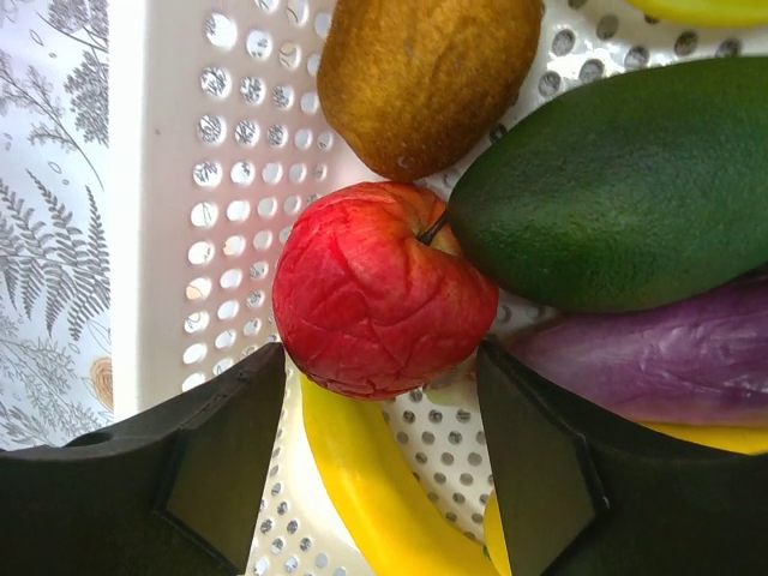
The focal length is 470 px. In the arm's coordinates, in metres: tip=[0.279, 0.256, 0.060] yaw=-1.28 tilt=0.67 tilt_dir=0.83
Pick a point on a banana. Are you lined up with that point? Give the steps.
Banana: pixel (396, 527)
Spot straight below the gripper: (380, 353)
Gap right in the image: about 0.002 m
Gap up in the image: about -0.079 m
Image right, in the arm's axes = (cos(yaw), sin(yaw)) = (cos(-1.28), sin(-1.28)) = (0.287, -0.958)
Image up, in the arm's axes = (-sin(yaw), cos(yaw)) = (0.958, 0.287)
Move = gap right * image right + gap up * image up = 0.002 * (0.287, -0.958) + (-0.079) * (0.958, 0.287) = (-0.075, -0.025) m
New position = tip + move = (0.279, 0.256) + (-0.075, -0.025) = (0.204, 0.231) m
Distance to move = sqrt((-0.075)^2 + (-0.025)^2) = 0.079 m
Lined up (within 0.02 m)? 0.079 >= 0.02, so no
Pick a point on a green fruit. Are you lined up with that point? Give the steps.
Green fruit: pixel (619, 201)
Spot straight below the gripper: (380, 353)
Gap right in the image: about 0.062 m
Gap up in the image: about 0.053 m
Image right, in the arm's axes = (cos(yaw), sin(yaw)) = (cos(-1.28), sin(-1.28)) = (0.287, -0.958)
Image up, in the arm's axes = (-sin(yaw), cos(yaw)) = (0.958, 0.287)
Move = gap right * image right + gap up * image up = 0.062 * (0.287, -0.958) + 0.053 * (0.958, 0.287) = (0.069, -0.044) m
New position = tip + move = (0.279, 0.256) + (0.069, -0.044) = (0.348, 0.212) m
Distance to move = sqrt(0.069^2 + (-0.044)^2) = 0.082 m
Lined up (within 0.02 m)? 0.082 >= 0.02, so no
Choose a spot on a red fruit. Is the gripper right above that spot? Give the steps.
Red fruit: pixel (379, 311)
Spot straight below the gripper: (380, 353)
Gap right in the image: about 0.010 m
Gap up in the image: about 0.024 m
Image right, in the arm's axes = (cos(yaw), sin(yaw)) = (cos(-1.28), sin(-1.28)) = (0.287, -0.958)
Image up, in the arm's axes = (-sin(yaw), cos(yaw)) = (0.958, 0.287)
Move = gap right * image right + gap up * image up = 0.010 * (0.287, -0.958) + 0.024 * (0.958, 0.287) = (0.026, -0.003) m
New position = tip + move = (0.279, 0.256) + (0.026, -0.003) = (0.305, 0.253) m
Distance to move = sqrt(0.026^2 + (-0.003)^2) = 0.026 m
Lined up (within 0.02 m)? 0.026 >= 0.02, so no
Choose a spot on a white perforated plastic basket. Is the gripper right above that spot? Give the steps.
White perforated plastic basket: pixel (225, 147)
Spot straight below the gripper: (380, 353)
Gap right in the image: about -0.036 m
Gap up in the image: about 0.063 m
Image right, in the arm's axes = (cos(yaw), sin(yaw)) = (cos(-1.28), sin(-1.28)) = (0.287, -0.958)
Image up, in the arm's axes = (-sin(yaw), cos(yaw)) = (0.958, 0.287)
Move = gap right * image right + gap up * image up = -0.036 * (0.287, -0.958) + 0.063 * (0.958, 0.287) = (0.050, 0.053) m
New position = tip + move = (0.279, 0.256) + (0.050, 0.053) = (0.329, 0.309) m
Distance to move = sqrt(0.050^2 + 0.053^2) = 0.073 m
Lined up (within 0.02 m)? 0.073 >= 0.02, so no
